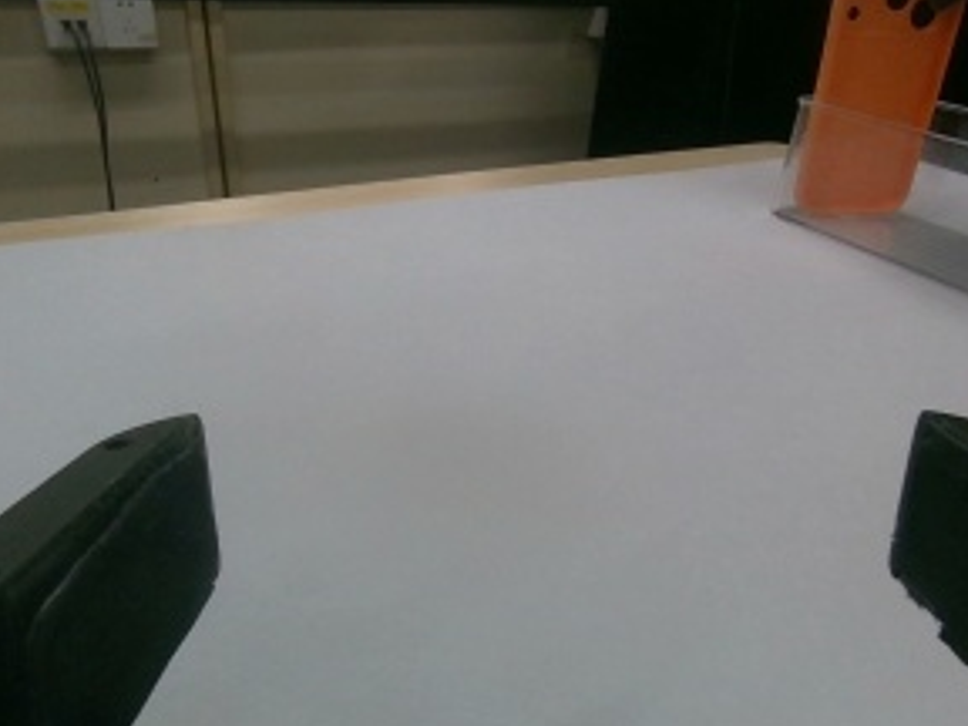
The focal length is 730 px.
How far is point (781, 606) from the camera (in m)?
0.203
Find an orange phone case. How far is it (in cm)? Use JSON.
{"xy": [889, 38], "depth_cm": 42.3}
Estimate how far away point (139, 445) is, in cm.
8.4
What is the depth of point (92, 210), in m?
1.328
